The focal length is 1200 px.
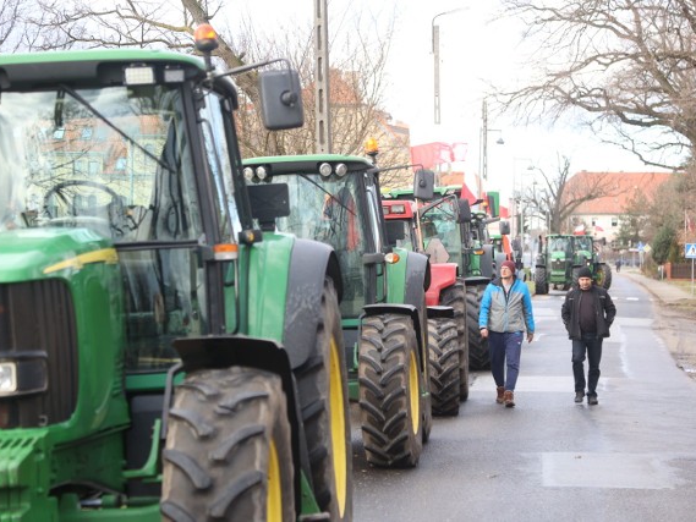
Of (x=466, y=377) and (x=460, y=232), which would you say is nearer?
(x=466, y=377)

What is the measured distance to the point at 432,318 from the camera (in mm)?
12925

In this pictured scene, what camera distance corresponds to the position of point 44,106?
5359 mm

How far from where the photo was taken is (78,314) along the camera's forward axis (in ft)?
15.6

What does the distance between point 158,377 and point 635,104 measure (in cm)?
3012

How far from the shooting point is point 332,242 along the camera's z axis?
10.6m

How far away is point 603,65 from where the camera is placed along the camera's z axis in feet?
109

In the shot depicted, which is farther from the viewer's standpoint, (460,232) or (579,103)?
(579,103)

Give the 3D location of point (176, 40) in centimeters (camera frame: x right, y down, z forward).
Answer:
(-388, -499, 2715)

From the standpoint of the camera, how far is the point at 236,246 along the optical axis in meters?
5.64

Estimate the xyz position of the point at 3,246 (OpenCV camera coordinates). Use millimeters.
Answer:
(-1375, -59, 4785)

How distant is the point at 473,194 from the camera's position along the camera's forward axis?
98.1 feet

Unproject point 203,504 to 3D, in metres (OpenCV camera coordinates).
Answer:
(-0.53, 0.89, 4.40)

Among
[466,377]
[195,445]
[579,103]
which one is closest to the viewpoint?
[195,445]

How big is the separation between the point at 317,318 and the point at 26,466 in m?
1.96

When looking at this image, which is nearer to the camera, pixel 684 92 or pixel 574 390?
pixel 574 390

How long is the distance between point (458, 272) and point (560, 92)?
48.8 ft

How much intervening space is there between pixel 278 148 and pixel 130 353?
19801mm

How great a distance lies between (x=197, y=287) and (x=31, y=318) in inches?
39.8

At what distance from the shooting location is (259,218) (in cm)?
679

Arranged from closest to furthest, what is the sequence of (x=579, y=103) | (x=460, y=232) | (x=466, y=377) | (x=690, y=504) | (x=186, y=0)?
(x=690, y=504) → (x=466, y=377) → (x=460, y=232) → (x=186, y=0) → (x=579, y=103)

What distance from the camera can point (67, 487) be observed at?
484 cm

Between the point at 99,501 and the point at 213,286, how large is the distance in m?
1.13
